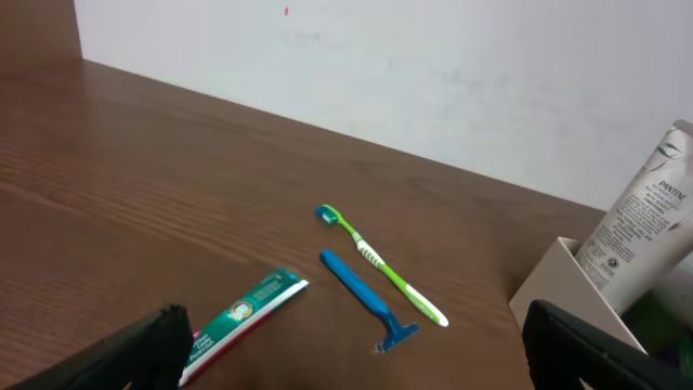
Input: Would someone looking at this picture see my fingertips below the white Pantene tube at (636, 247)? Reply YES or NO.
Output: YES
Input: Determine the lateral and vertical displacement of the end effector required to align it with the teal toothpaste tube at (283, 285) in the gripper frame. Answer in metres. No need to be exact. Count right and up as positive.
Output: -0.06, -0.12
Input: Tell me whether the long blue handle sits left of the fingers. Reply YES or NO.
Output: NO
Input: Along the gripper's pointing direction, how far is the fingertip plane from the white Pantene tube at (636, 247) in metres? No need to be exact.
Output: 0.14
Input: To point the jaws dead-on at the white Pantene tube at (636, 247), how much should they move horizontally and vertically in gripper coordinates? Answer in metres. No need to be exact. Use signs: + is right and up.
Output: 0.21, -0.07
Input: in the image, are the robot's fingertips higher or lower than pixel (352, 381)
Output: higher
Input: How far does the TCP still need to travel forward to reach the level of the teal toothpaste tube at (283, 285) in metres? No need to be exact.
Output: 0.16
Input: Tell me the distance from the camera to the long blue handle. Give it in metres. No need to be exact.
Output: 0.30
